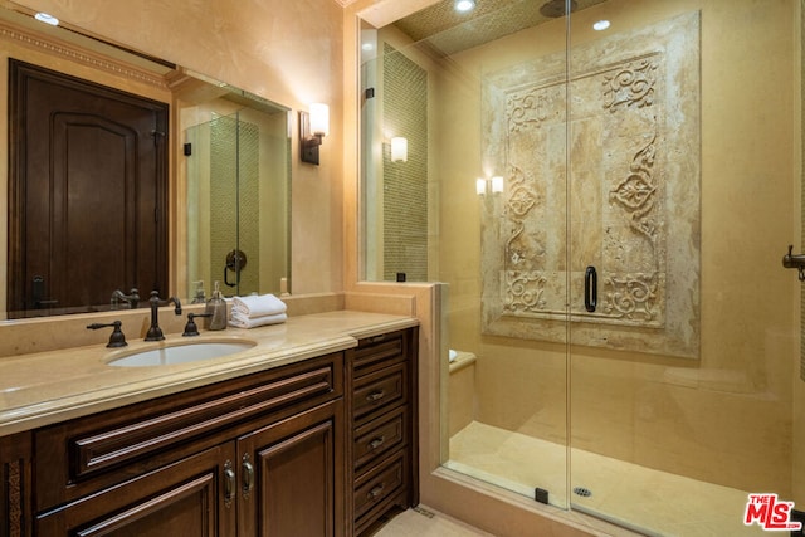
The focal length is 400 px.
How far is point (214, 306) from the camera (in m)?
1.631
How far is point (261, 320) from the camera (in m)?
1.678
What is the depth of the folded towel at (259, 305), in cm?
170.7
